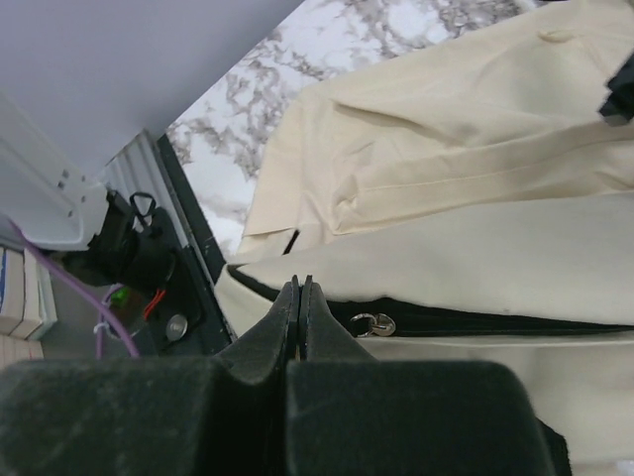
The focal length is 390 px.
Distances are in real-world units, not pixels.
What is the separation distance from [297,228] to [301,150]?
0.09m

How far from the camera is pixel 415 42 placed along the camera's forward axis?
448 mm

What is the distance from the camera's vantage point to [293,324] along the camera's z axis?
0.10 m

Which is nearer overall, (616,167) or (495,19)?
(616,167)

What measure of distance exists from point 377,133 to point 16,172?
0.899 ft

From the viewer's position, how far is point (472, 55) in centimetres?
35.5

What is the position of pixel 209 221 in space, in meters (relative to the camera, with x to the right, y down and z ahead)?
(-0.139, -0.023, 0.490)

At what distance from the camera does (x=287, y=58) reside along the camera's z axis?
0.55 meters

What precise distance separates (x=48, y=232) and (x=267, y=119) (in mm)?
292

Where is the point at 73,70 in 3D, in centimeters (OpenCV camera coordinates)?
(-35.0, -24.1, 54.7)

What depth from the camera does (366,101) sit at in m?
0.36

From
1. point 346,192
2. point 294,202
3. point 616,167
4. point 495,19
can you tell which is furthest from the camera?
point 495,19

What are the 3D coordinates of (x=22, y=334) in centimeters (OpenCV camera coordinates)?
(-40.7, 12.9, 52.6)

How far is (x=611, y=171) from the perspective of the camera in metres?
0.24

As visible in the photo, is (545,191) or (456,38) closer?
(545,191)

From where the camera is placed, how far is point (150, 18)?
21.48 inches

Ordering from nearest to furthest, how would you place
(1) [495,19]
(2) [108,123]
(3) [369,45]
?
(1) [495,19] < (3) [369,45] < (2) [108,123]

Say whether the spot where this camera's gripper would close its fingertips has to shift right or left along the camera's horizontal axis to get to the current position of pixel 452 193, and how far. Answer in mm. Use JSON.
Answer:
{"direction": "right", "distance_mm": 100}

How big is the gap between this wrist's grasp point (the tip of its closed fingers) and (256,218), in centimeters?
22.6

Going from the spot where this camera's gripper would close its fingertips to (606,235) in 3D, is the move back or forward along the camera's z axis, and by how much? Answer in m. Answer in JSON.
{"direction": "forward", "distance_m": 0.071}

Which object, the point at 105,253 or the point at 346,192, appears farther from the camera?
the point at 105,253

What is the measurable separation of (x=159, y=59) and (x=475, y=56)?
1.524ft

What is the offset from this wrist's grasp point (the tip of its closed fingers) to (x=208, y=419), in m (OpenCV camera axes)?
(-0.005, -0.002, -0.112)

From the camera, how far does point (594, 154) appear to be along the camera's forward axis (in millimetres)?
249

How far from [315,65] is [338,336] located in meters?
0.49

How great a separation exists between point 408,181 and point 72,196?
270 mm

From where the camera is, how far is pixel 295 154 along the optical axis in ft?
1.27
